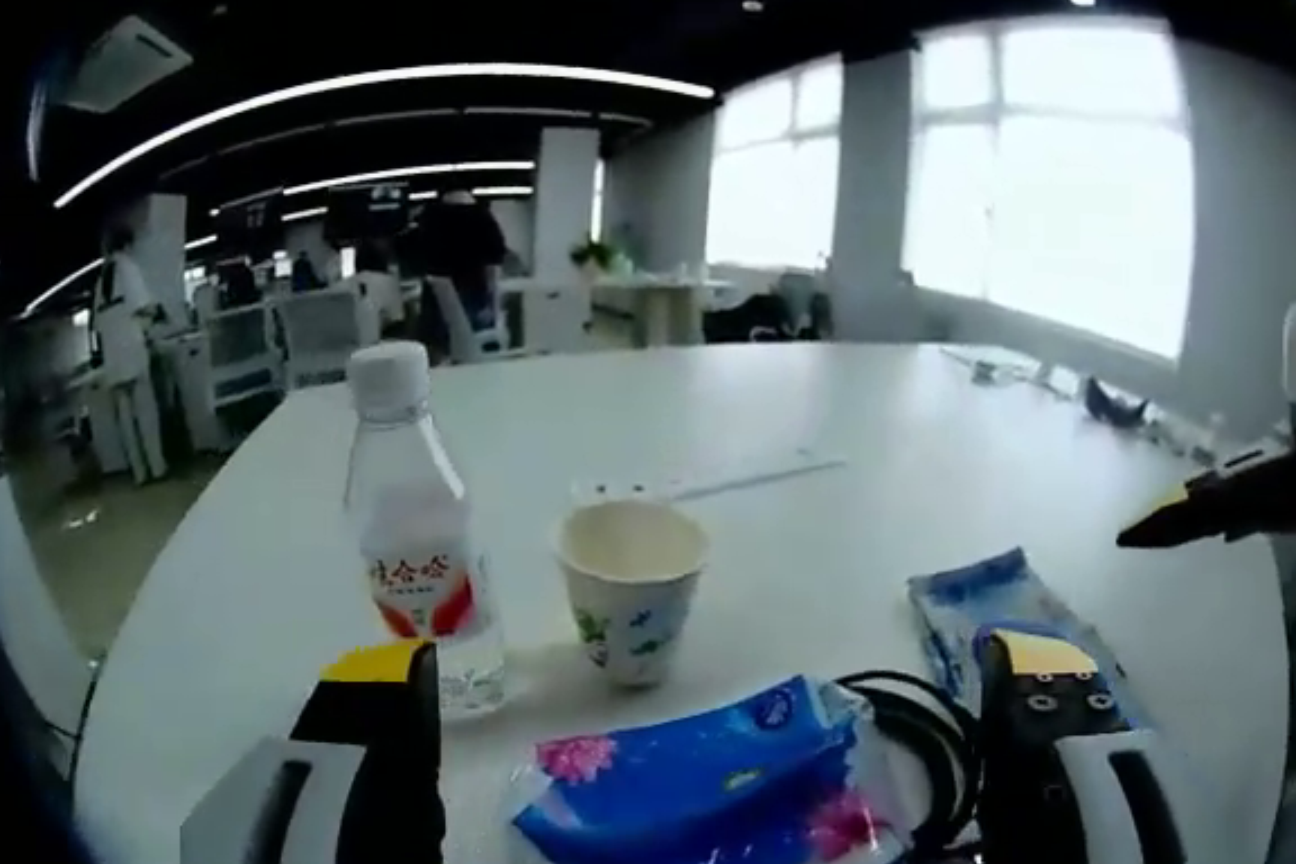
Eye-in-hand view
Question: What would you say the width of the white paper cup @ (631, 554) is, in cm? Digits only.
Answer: 5.9

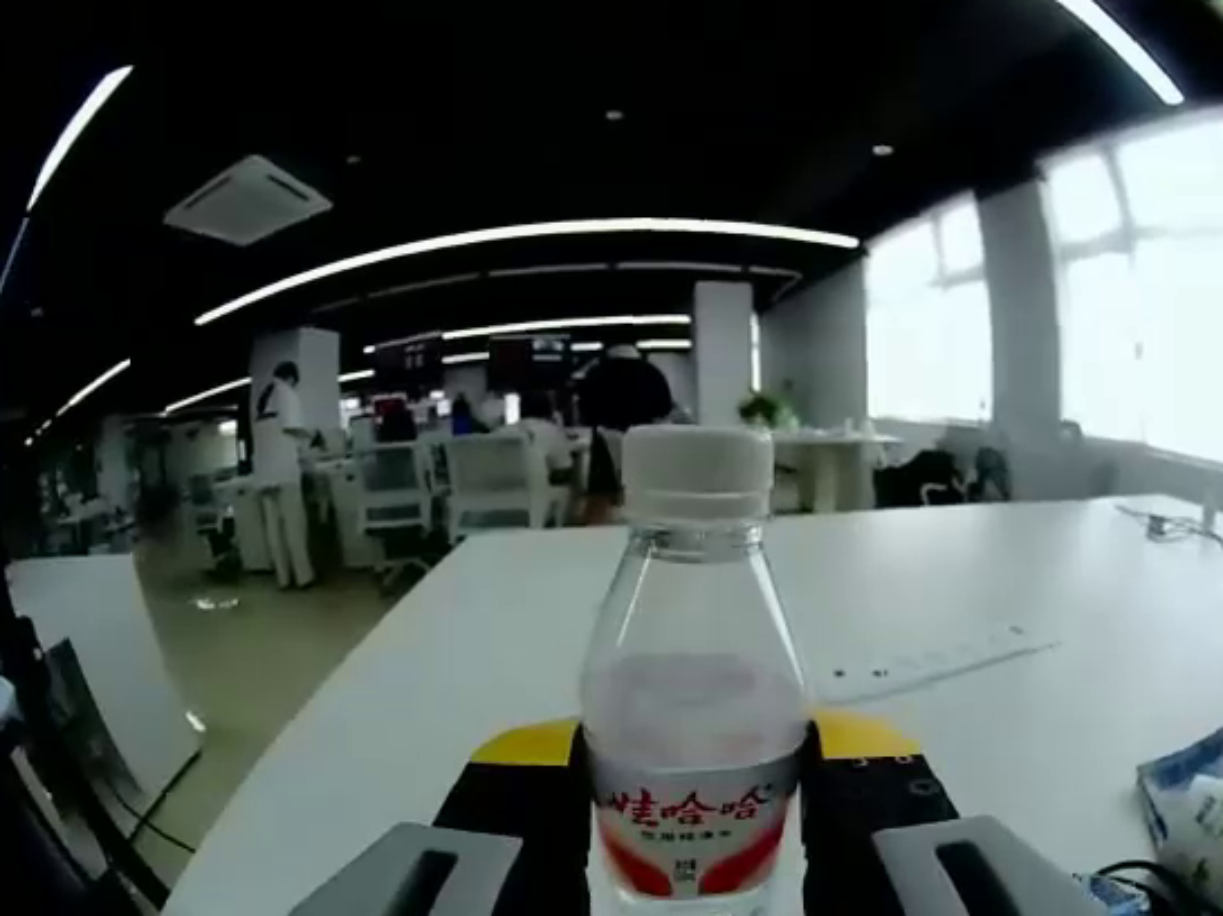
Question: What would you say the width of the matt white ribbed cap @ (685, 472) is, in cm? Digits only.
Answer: 1.8

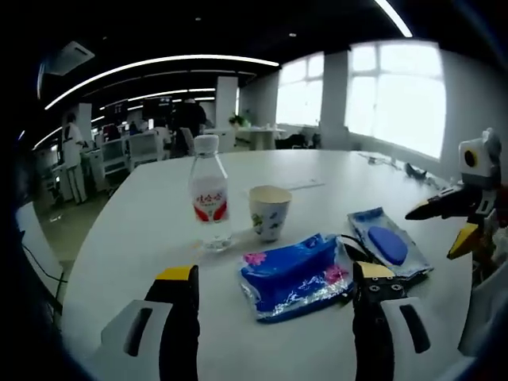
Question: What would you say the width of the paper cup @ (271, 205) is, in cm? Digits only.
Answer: 5.7

